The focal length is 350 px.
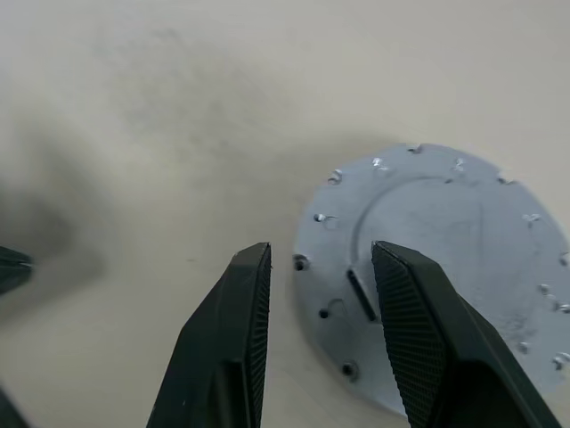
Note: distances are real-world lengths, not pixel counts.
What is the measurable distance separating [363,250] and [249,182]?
0.08 m

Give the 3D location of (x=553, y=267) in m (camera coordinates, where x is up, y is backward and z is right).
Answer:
(-0.015, -0.105, 0.080)

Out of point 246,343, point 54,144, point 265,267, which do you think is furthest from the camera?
point 54,144

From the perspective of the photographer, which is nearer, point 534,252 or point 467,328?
point 467,328

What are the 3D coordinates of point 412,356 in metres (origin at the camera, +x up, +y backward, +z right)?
(-0.028, -0.070, 0.026)

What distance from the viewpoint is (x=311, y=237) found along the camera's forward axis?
0.358ft

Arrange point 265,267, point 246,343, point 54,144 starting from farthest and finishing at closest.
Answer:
1. point 54,144
2. point 265,267
3. point 246,343

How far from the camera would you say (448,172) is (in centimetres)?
11.6

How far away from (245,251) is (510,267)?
79mm

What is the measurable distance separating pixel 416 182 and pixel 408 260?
4.4cm

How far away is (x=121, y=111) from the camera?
0.610 ft

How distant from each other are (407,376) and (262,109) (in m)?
0.15

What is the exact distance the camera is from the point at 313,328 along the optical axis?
10.0 centimetres

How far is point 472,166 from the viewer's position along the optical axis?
0.12m

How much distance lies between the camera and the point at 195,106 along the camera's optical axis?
190 millimetres

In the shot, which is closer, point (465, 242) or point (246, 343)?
point (246, 343)

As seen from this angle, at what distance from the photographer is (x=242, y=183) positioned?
0.17 m

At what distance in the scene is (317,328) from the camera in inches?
3.92

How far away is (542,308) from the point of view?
101 millimetres

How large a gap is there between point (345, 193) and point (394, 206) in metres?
0.02

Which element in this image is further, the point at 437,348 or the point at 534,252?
the point at 534,252

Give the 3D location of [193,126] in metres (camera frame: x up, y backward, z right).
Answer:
(0.047, -0.184, -0.047)
